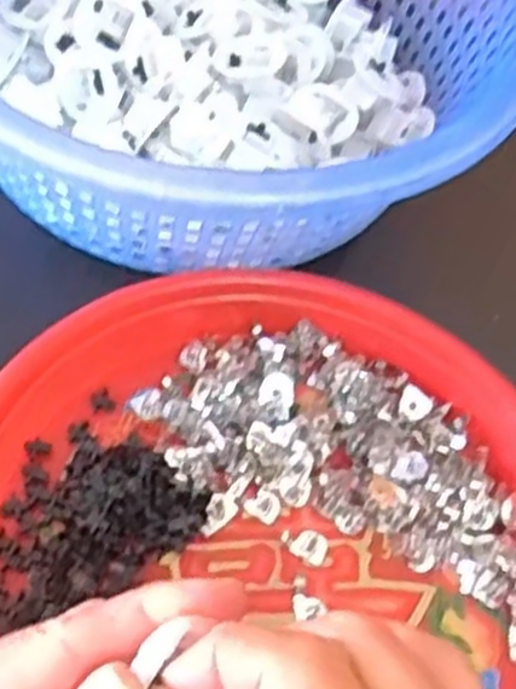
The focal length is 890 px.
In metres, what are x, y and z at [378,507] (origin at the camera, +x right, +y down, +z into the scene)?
(0.046, 0.063, 0.352)

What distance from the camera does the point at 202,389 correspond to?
0.366 meters

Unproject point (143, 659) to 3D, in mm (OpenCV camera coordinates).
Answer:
(-27, 74, 207)

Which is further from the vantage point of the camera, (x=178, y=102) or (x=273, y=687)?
(x=178, y=102)

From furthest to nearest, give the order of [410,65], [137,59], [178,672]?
[410,65] > [137,59] > [178,672]

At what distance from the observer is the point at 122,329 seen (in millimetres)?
360

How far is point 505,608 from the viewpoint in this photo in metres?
0.349

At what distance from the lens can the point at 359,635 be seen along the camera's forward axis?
0.189 m

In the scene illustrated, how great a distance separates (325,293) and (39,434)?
0.134 meters

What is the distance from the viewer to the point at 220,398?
0.365 m

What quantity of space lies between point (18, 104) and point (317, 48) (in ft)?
0.487

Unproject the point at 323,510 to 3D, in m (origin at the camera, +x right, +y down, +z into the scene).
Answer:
(0.025, 0.065, 0.355)

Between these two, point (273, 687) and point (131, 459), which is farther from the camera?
point (131, 459)

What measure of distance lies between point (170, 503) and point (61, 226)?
0.419 ft

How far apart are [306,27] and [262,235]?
0.155 m

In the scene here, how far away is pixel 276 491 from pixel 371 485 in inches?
1.46

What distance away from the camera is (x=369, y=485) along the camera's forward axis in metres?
0.353

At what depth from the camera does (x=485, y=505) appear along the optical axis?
0.365 metres

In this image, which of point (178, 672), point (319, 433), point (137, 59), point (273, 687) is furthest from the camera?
point (137, 59)

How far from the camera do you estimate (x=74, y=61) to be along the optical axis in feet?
1.336

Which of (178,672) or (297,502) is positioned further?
(297,502)

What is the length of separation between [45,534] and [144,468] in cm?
4.5

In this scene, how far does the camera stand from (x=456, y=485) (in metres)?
0.366
